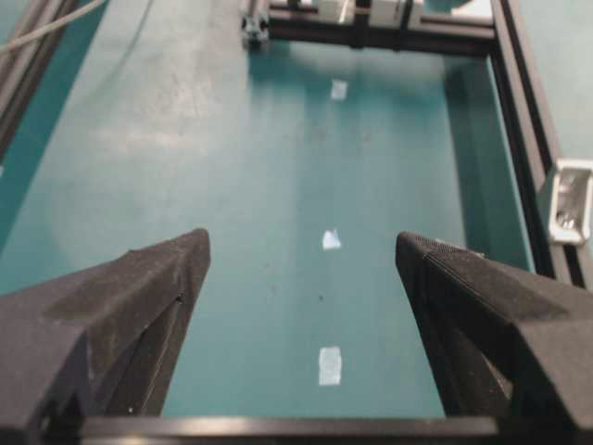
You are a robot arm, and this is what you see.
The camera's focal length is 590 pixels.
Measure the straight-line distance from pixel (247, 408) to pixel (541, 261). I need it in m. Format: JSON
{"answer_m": 0.155}
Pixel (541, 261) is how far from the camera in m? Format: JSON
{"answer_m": 0.283}
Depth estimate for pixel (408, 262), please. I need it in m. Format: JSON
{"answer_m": 0.151}
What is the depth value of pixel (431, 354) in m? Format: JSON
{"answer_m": 0.135}
